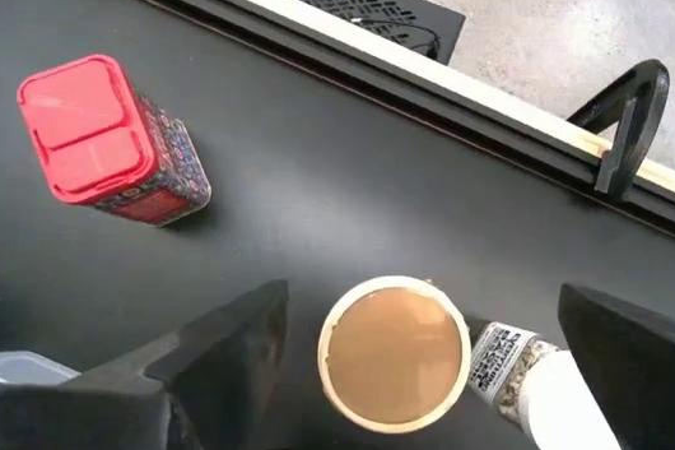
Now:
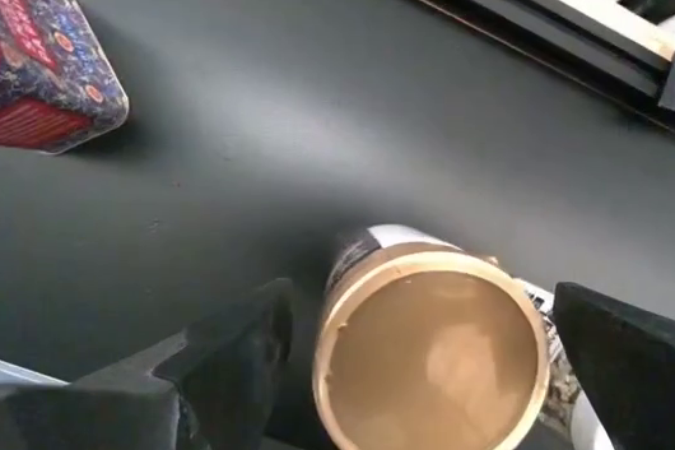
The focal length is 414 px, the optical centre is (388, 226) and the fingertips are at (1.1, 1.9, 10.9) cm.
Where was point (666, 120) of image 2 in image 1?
[606, 200]
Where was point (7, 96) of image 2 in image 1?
[152, 187]
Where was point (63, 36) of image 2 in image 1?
[178, 149]
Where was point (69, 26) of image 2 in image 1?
[181, 142]
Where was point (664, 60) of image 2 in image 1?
[596, 158]
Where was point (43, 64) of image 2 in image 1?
[171, 167]
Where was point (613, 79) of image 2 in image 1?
[561, 172]
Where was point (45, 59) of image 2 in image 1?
[171, 164]
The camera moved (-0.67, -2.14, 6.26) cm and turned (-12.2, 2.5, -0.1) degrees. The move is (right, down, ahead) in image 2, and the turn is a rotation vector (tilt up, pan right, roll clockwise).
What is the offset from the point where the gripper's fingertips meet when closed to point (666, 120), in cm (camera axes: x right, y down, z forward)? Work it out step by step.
In image 1: (606, 200)
Lens distortion: small
Corrected for the turn = (606, 200) rotated by (12.2, -2.5, 0.1) degrees = (591, 111)
Parallax in x = 591 − 666 = -75 px
Pixels from centre = 591 − 388 = 203 px
Depth = (focal length × move right − pixels from centre × move ahead) ÷ parallax = (414 × (-0.67) − 203 × 6.26) ÷ (-75) = (-277.38 − 1270.78) ÷ (-75) = -1548.16 ÷ (-75) = 20.6 cm
Right of the camera ≈ 14.0 cm
Down from the camera ≈ -5.4 cm
From the fingertips = (right, down, depth) − fingertips = (14.0, -5.4, 20.6) − (1.1, 1.9, 10.9) = (12.9, -7.3, 9.7) cm
Between the fingers? no
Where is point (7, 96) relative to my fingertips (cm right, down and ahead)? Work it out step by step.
In image 1: (152, 187)
Lens distortion: small
Corrected for the turn = (152, 187) rotated by (12.2, -2.5, 0.1) degrees = (116, 92)
Parallax in x = 116 − 7 = 109 px
Pixels from centre = 116 − 388 = -272 px
Depth = (focal length × move right − pixels from centre × move ahead) ÷ parallax = (414 × (-0.67) − (-272) × 6.26) ÷ 109 = (-277.38 − (-1702.72)) ÷ 109 = 1425.34 ÷ 109 = 13.1 cm
Right of the camera ≈ -12.3 cm
Down from the camera ≈ -4.2 cm
From the fingertips = (right, down, depth) − fingertips = (-12.3, -4.2, 13.1) − (1.1, 1.9, 10.9) = (-13.4, -6.1, 2.2) cm
Between the fingers? no
